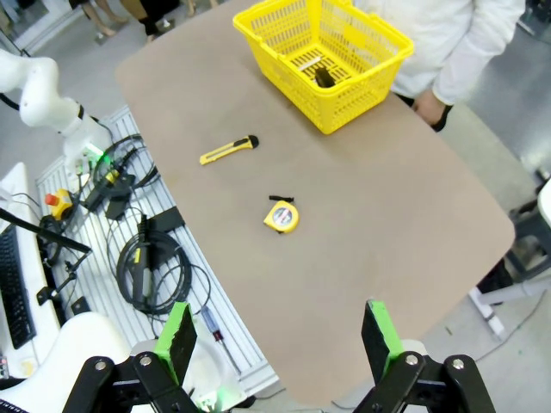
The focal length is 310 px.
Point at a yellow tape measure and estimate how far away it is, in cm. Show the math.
Pixel: (281, 218)
Endpoints: (278, 231), (287, 199)
Apparent size = √((287 − 278)² + (231 − 199)²) = 33 px
Real size ≈ 6.9 cm
Depth = focal length × real size / apparent size = 310 × 6.9 / 33 = 64.8 cm
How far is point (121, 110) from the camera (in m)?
1.03
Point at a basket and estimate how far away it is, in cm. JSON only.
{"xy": [297, 38], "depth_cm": 75.7}
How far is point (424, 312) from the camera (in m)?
0.53
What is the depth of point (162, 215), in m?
0.84
